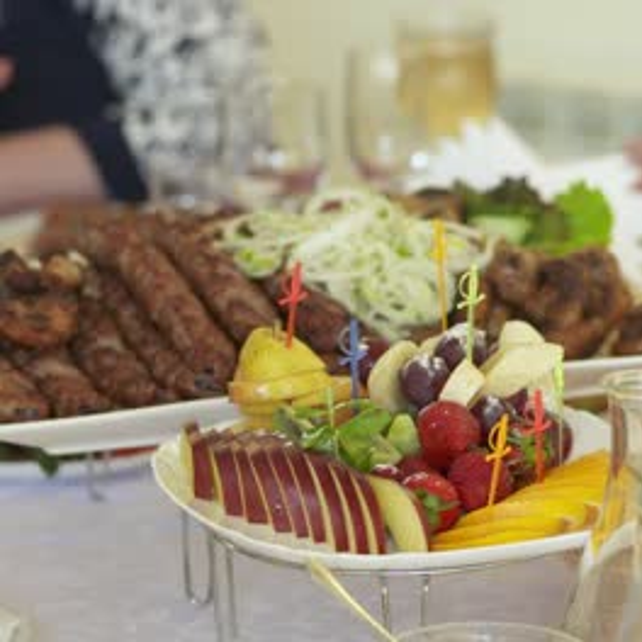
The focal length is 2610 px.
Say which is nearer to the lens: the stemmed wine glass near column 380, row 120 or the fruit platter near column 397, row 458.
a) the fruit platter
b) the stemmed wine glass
a) the fruit platter
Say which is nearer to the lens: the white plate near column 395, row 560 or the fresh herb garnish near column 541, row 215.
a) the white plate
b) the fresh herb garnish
a) the white plate
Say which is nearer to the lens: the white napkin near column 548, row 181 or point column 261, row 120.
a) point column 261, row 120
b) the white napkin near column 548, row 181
b) the white napkin near column 548, row 181
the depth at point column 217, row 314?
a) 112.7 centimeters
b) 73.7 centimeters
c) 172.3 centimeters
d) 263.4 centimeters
c) 172.3 centimeters
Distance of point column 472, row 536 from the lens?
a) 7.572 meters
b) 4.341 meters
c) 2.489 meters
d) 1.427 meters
d) 1.427 meters
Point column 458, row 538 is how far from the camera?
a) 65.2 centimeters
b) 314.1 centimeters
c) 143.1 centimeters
c) 143.1 centimeters
